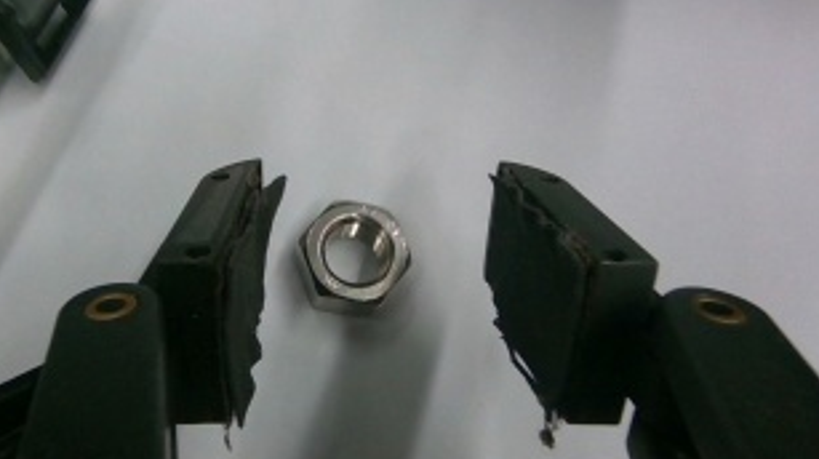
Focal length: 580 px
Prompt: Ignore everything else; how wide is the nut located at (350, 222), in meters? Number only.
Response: 0.022

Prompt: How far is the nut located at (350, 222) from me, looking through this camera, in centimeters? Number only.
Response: 11.8

